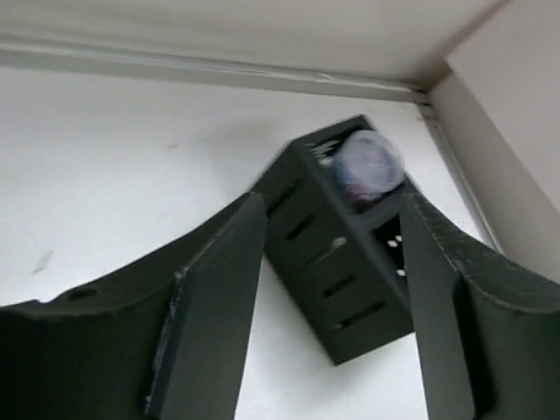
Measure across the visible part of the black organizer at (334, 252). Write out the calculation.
Real size ≈ 19.0 cm
Edge pixels: (301, 137), (393, 339)
Apparent size = √((393 - 301)² + (339 - 137)²) = 222 px
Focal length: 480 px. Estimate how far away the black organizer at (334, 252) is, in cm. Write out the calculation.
Distance from the camera = focal length × real size / apparent size = 480 × 19.0 / 222 = 41.1 cm
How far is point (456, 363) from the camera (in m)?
0.071
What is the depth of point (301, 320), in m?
0.469
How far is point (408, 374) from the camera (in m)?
0.505
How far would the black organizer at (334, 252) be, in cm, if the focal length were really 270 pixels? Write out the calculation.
Distance from the camera = focal length × real size / apparent size = 270 × 19.0 / 222 = 23.1 cm
